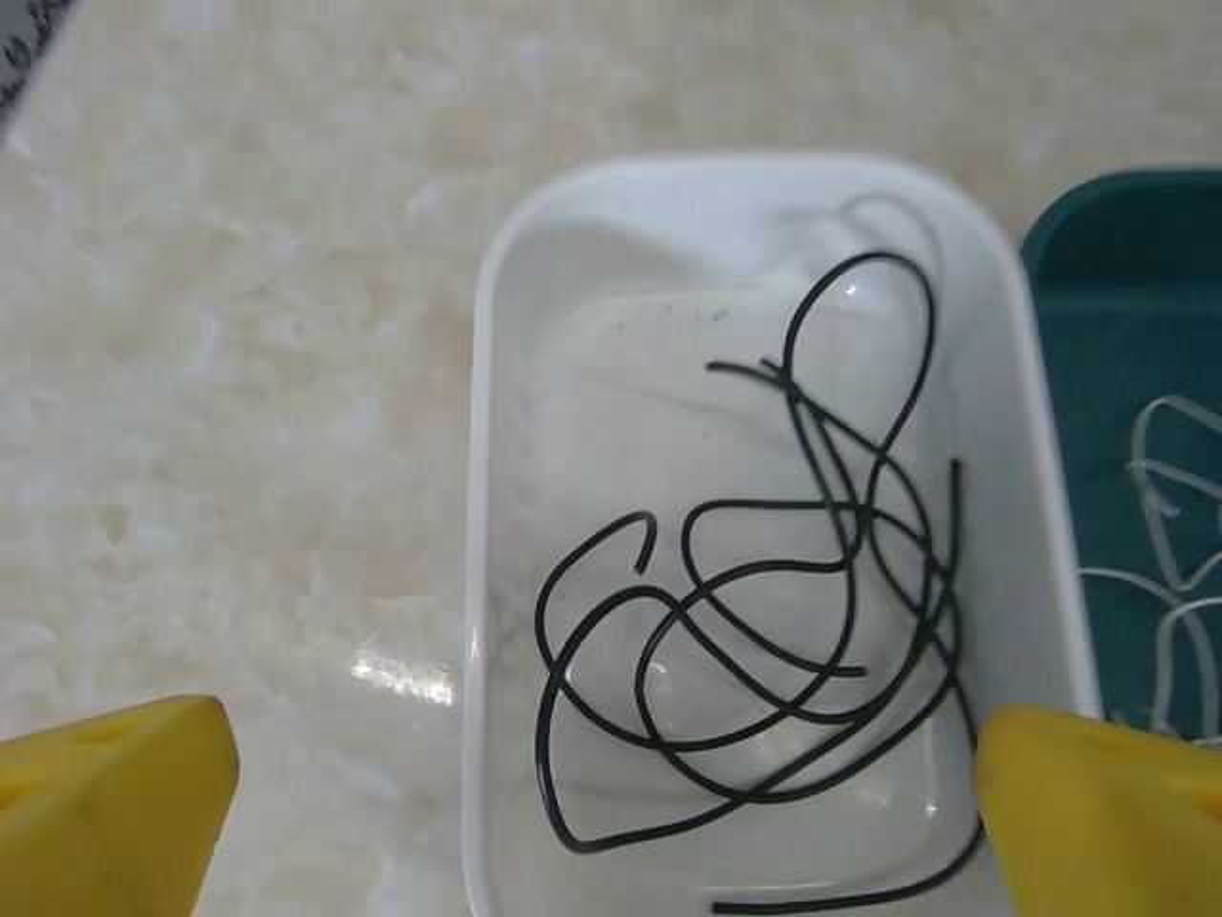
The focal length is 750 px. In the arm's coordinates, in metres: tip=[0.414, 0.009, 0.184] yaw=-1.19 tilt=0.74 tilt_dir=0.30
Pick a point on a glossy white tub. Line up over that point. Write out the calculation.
Glossy white tub: pixel (501, 478)
Where the gripper would land: (567, 703)
Error right in the picture ≈ -0.022 m
Error up in the picture ≈ 0.066 m
Picture right, in the arm's axes = (cos(yaw), sin(yaw)) = (cos(-1.19), sin(-1.19)) = (0.372, -0.928)
Picture up, in the arm's axes = (-sin(yaw), cos(yaw)) = (0.928, 0.372)
Move = error right * picture right + error up * picture up = -0.022 * (0.372, -0.928) + 0.066 * (0.928, 0.372) = (0.053, 0.045) m
Target = tip + move = (0.414, 0.009) + (0.053, 0.045) = (0.467, 0.054) m
Length of the move = sqrt(0.053^2 + 0.045^2) = 0.070 m
Already lined up (within 0.02 m)? 0.070 >= 0.02, so no
